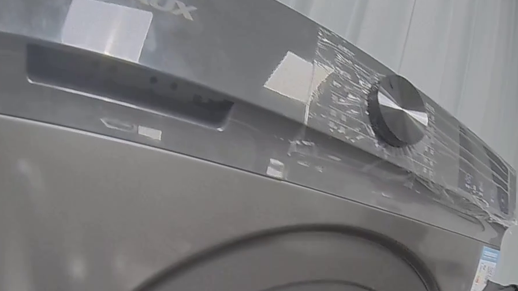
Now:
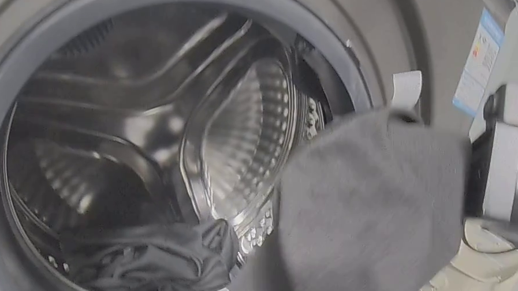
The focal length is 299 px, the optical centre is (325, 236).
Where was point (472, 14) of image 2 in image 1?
[475, 256]
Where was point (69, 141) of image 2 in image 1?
out of view
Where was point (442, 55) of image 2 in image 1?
out of view
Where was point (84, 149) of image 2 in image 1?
out of view
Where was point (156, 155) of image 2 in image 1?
out of view
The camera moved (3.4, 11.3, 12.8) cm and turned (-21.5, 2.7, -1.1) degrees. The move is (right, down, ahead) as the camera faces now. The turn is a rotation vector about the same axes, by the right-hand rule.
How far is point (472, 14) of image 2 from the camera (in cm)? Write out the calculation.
Match in image 1: (475, 256)
Lens distortion: too large to triangulate
Estimated depth ~ 23.7 cm
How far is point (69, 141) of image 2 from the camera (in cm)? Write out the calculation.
Match in image 1: out of view, so can't triangulate
Estimated depth ~ 32.8 cm
